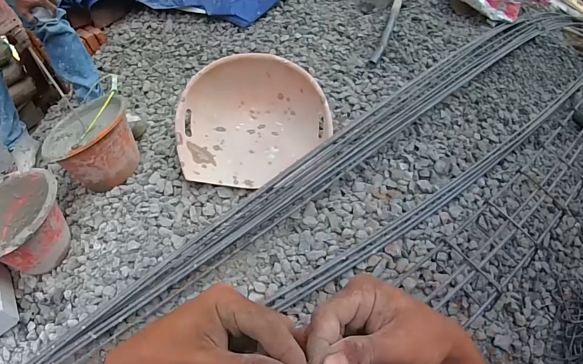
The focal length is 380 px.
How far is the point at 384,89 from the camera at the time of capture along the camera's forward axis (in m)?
1.196

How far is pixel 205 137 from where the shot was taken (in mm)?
1050

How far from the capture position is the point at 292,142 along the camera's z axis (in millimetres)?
1068

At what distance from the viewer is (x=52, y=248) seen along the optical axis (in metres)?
0.802

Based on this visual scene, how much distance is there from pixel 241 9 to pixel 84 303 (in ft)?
3.991

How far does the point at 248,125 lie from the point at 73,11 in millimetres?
982

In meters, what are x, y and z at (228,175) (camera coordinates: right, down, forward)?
(-0.165, -0.018, 0.985)

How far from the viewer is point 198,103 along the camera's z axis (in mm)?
1057

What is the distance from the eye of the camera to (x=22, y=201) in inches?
33.27

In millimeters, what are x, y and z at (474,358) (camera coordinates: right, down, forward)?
(143, 115, 234)

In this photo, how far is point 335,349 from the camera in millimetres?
200

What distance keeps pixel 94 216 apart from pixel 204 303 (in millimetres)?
854

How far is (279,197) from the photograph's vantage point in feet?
2.942

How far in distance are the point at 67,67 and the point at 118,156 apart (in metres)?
0.377

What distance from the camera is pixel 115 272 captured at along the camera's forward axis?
0.799 m

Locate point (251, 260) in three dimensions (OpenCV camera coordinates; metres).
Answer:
(-0.089, 0.175, 0.828)
